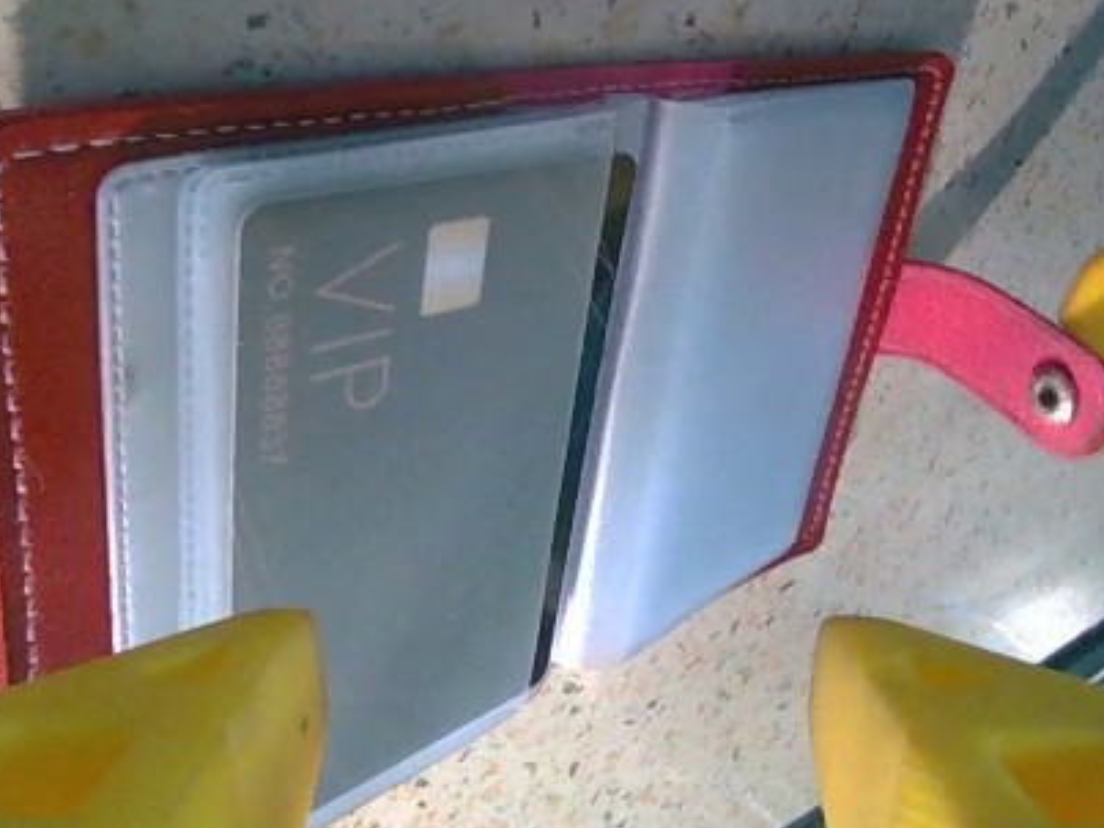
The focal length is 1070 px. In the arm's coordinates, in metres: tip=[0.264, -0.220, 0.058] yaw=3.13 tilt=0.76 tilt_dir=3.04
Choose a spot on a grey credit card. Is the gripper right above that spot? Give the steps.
Grey credit card: pixel (415, 313)
Where the gripper would land: (330, 461)
Error right in the image ≈ 0.012 m
Error up in the image ≈ 0.014 m
Image right, in the arm's axes = (cos(yaw), sin(yaw)) = (cos(3.13), sin(3.13)) = (-1.000, 0.012)
Image up, in the arm's axes = (-sin(yaw), cos(yaw)) = (-0.012, -1.000)
Move = error right · image right + error up · image up = 0.012 · (-1.000, 0.012) + 0.014 · (-0.012, -1.000) = (-0.012, -0.014) m
Target = tip + move = (0.264, -0.220) + (-0.012, -0.014) = (0.252, -0.234) m
Length of the move = √((-0.012)² + (-0.014)²) = 0.018 m
Lined up (within 0.02 m)? 0.018 < 0.02, so yes
